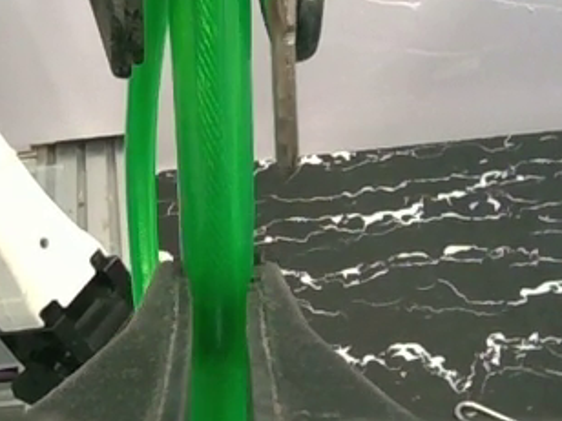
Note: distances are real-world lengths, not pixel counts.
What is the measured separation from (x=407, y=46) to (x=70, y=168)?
357 millimetres

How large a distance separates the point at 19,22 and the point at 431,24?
0.39m

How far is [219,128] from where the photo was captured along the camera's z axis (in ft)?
0.38

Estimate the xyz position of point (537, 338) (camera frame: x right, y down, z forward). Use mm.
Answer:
(204, 102, 650)

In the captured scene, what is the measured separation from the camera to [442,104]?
83.6cm

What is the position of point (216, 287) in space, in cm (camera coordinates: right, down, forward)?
(-1.0, 1.2, 12.2)

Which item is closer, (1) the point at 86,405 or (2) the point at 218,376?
(1) the point at 86,405

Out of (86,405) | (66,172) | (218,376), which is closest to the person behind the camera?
(86,405)

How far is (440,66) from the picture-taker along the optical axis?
0.81m

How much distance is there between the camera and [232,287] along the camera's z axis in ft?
0.40

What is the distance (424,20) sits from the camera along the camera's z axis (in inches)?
30.35

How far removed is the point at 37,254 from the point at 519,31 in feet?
1.82

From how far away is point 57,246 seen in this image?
0.46 m

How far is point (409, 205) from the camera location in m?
0.76

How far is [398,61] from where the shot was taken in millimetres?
800

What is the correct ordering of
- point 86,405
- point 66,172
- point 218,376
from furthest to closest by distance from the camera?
point 66,172 > point 218,376 > point 86,405

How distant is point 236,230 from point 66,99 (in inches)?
26.68

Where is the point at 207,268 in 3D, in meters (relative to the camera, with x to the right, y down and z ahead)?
(-0.012, 0.009, 0.121)

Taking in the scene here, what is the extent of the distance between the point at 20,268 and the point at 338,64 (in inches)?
17.46

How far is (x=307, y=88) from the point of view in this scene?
2.626ft

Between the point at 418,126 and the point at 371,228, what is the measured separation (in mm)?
155

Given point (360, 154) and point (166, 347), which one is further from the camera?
point (360, 154)
